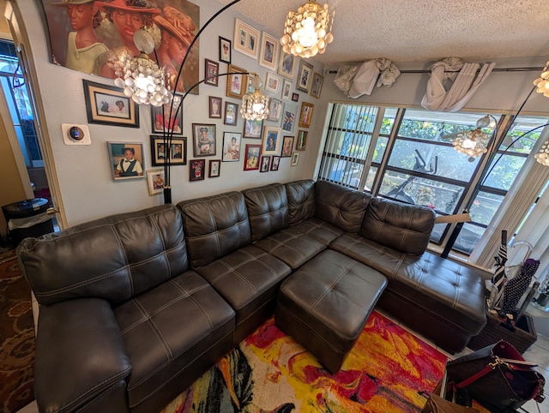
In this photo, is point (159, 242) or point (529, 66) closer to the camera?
point (159, 242)

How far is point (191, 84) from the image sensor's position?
1589 mm

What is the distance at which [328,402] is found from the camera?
1248 millimetres

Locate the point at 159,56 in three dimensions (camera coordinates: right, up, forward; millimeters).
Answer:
(-769, 1003, 1363)

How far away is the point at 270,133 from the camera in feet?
7.81

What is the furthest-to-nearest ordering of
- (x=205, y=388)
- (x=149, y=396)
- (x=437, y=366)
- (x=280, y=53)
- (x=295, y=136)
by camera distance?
1. (x=295, y=136)
2. (x=280, y=53)
3. (x=437, y=366)
4. (x=205, y=388)
5. (x=149, y=396)

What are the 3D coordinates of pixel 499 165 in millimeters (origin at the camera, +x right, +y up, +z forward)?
(2337, 423, 2123)

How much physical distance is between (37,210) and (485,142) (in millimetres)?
4408

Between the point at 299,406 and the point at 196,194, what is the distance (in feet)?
5.67

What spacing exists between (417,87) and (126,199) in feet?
9.99

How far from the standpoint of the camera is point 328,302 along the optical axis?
1.42m

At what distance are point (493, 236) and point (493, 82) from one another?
1491mm

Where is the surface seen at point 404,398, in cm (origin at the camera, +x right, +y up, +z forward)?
(84, -124, 132)

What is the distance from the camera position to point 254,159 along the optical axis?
92.0 inches

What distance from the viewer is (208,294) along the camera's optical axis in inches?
52.8

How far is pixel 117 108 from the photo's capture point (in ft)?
4.26

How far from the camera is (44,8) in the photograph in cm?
97

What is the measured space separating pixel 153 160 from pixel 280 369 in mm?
1750

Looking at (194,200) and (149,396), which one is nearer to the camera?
(149,396)

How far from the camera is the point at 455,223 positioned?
2322 millimetres

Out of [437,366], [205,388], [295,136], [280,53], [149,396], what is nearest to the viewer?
[149,396]

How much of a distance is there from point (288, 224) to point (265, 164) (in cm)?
79

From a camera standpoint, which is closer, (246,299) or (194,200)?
(246,299)
